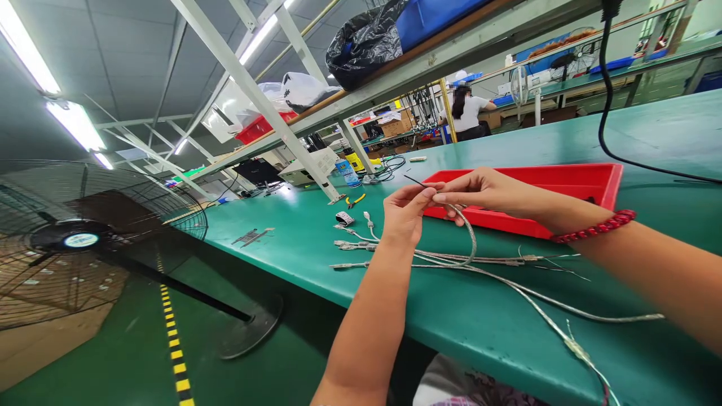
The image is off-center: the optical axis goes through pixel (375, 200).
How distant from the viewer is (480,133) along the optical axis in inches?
94.43

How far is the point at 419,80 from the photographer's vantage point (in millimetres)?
621

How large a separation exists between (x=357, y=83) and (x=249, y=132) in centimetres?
67.7

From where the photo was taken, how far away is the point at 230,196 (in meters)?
2.349

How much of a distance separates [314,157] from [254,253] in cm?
106.1

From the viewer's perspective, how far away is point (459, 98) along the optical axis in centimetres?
211.9

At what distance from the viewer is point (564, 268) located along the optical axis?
0.245 meters

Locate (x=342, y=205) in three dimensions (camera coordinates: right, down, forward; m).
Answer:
(-0.140, 0.026, 0.754)

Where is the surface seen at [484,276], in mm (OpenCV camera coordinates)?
(165, 153, 268)

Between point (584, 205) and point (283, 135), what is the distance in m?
0.784

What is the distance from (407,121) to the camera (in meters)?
3.152

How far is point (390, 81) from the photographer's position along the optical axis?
405 mm

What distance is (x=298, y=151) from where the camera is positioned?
2.246 ft

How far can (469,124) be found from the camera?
85.77 inches

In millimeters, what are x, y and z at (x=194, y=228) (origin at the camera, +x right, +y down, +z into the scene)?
(-1526, 311, 1491)
